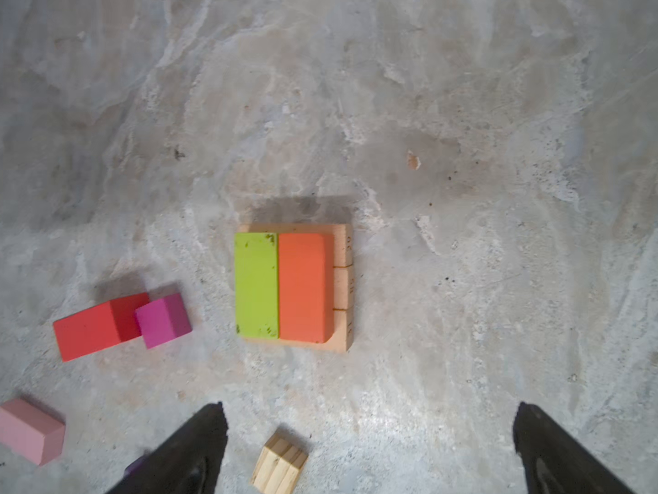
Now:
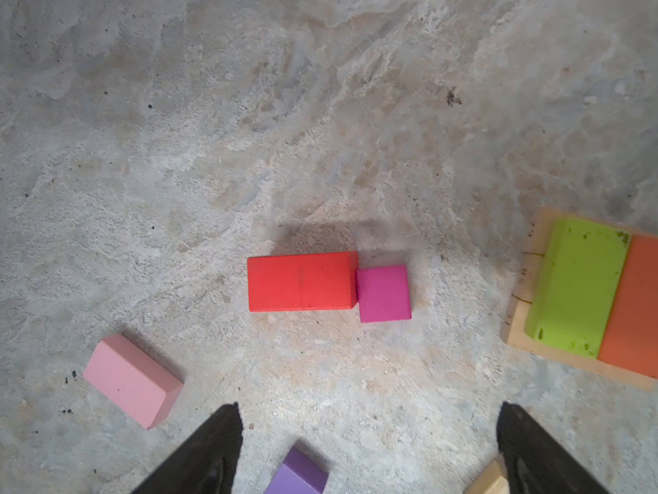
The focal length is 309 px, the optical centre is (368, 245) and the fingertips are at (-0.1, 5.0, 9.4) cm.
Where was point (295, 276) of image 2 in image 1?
[83, 327]
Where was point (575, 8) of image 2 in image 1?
[240, 56]
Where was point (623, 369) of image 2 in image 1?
[296, 342]
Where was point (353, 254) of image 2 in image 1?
[138, 296]
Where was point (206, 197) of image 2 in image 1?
[46, 278]
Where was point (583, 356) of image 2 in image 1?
[271, 338]
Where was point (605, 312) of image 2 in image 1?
[274, 300]
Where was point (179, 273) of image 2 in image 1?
[43, 341]
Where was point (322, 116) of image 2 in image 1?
[101, 195]
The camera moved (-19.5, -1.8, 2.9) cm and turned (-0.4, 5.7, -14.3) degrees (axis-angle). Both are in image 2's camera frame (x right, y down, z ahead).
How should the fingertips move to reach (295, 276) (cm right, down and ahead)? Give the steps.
In image 1: (83, 327)
Lens distortion: small
Without the rotation = (83, 327) rotated by (0.4, -5.7, 14.3) degrees = (8, 249)
Disparity in x = 8 - 295 = -287 px
Pixels from centre = 8 - 368 = -360 px
Depth = (focal length · move right - pixels from centre · move ahead) / disparity = (309 · (-19.5) - (-360) · 2.9) / (-287) = (-6025.5 - (-1044)) / (-287) = -4981.5 / (-287) = 17.4 cm
Right of the camera = (x - centre x) · depth / focal length = (295 - 368) · 17.4 / 309 = -4.1 cm
Down from the camera = (y - centre y) · depth / focal length = (276 - 245) · 17.4 / 309 = 1.7 cm
Offset = (right, down, depth) - fingertips = (-4.1, 1.7, 17.4) - (-0.1, 5.0, 9.4) = (-4.0, -3.3, 8.0) cm
Between the fingers? no
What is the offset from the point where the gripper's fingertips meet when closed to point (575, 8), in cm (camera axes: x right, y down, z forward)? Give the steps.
In image 1: (240, 56)
Lens distortion: small
Without the rotation = (240, 56) rotated by (0.4, -5.7, 14.3) degrees = (256, 15)
Disparity in x = 256 - 575 = -319 px
Pixels from centre = 256 - 368 = -112 px
Depth = (focal length · move right - pixels from centre · move ahead) / disparity = (309 · (-19.5) - (-112) · 2.9) / (-319) = (-6025.5 - (-324.8)) / (-319) = -5700.7 / (-319) = 17.9 cm
Right of the camera ≈ 12.0 cm
Down from the camera ≈ -12.9 cm
Offset = (right, down, depth) - fingertips = (12.0, -12.9, 17.9) - (-0.1, 5.0, 9.4) = (12.1, -17.9, 8.5) cm
Between the fingers? no
